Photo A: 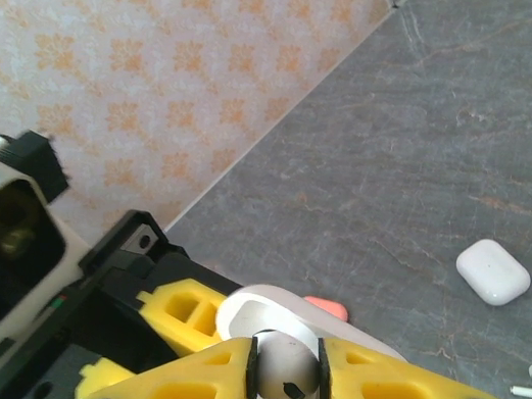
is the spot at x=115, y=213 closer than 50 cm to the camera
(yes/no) no
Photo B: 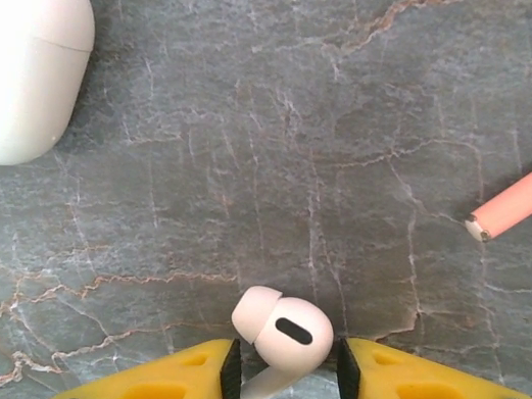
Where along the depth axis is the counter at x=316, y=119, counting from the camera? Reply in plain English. Seen from the camera, the counter at x=316, y=119 lies at a depth of 8.2 cm.
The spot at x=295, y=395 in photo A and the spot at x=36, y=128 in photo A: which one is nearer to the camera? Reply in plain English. Between the spot at x=295, y=395 in photo A and the spot at x=36, y=128 in photo A, the one closer to the camera is the spot at x=295, y=395 in photo A.
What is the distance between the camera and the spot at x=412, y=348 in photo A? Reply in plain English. Along the camera's viewing axis, the spot at x=412, y=348 in photo A is 35.6 cm out.
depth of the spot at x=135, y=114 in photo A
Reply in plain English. The spot at x=135, y=114 in photo A has a depth from the camera of 65.6 cm.
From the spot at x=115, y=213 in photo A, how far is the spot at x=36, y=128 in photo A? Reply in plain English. From the spot at x=115, y=213 in photo A to the spot at x=36, y=128 in photo A it is 18.6 cm.
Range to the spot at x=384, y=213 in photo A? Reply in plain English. Relative to the camera, the spot at x=384, y=213 in photo A sits at a depth of 46.1 cm.
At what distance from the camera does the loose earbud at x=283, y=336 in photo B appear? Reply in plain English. Along the camera's viewing axis, the loose earbud at x=283, y=336 in photo B is 8.0 cm out.
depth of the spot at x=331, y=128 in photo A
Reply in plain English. The distance between the lens and the spot at x=331, y=128 in photo A is 60.5 cm.
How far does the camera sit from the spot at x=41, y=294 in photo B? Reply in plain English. Along the camera's viewing axis, the spot at x=41, y=294 in photo B is 10.6 cm out.
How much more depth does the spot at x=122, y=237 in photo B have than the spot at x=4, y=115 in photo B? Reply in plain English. How much farther the spot at x=122, y=237 in photo B is than the spot at x=4, y=115 in photo B from the camera: 2.0 cm.
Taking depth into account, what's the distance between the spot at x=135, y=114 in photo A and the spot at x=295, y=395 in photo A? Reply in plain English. Straight-line distance, the spot at x=135, y=114 in photo A to the spot at x=295, y=395 in photo A: 63.6 cm.
